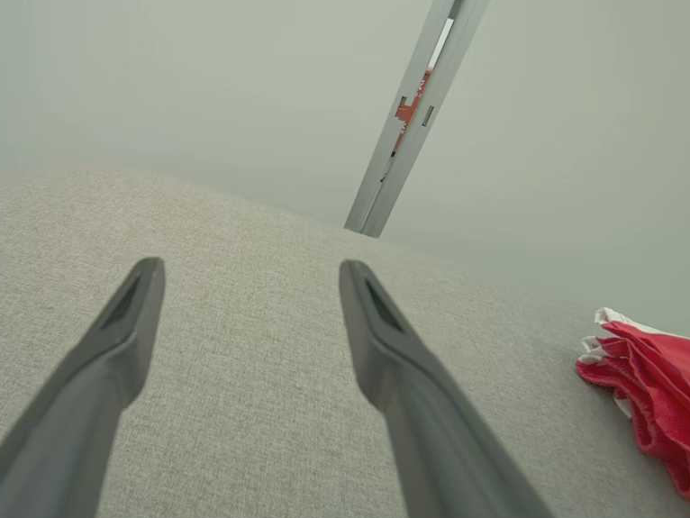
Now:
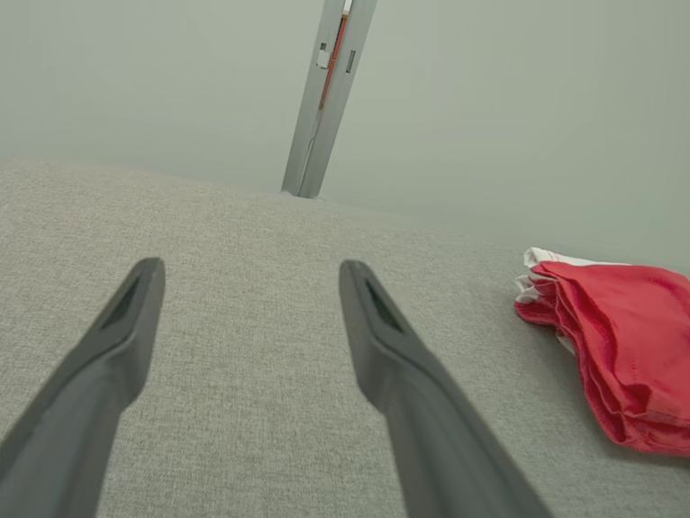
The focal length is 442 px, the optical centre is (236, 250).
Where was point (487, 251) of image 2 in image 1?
[551, 311]
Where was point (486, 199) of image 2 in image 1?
[550, 263]
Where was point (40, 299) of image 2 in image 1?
hidden
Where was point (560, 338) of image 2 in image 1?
[618, 400]
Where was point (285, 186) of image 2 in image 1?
[348, 223]
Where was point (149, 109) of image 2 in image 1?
[232, 137]
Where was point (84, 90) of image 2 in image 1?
[177, 114]
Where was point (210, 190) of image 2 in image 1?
[290, 218]
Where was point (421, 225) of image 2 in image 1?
[487, 277]
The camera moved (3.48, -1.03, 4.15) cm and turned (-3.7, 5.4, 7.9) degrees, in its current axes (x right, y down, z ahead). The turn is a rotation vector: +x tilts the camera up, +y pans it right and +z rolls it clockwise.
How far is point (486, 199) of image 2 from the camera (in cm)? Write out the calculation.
Match in image 1: (550, 263)
Lens distortion: small
With the camera's turn undone = (550, 263) rotated by (3.7, -5.4, -7.9) degrees = (489, 196)
Disparity in x = 489 - 486 = 3 px, too small to triangulate
Estimated depth ≈ 84.7 cm
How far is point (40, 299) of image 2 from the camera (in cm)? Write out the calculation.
Match in image 1: hidden, so can't triangulate
Estimated depth ≈ 27.1 cm
